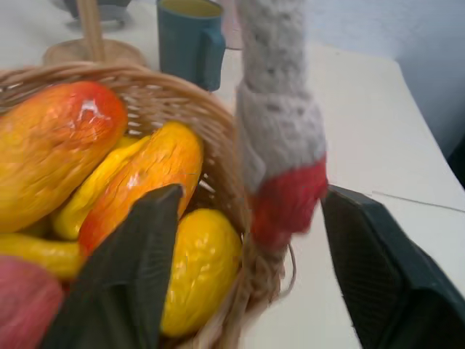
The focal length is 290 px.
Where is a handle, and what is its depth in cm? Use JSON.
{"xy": [213, 45], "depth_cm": 32.4}
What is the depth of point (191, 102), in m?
0.206
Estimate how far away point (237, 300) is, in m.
0.126
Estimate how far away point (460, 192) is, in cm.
34.1
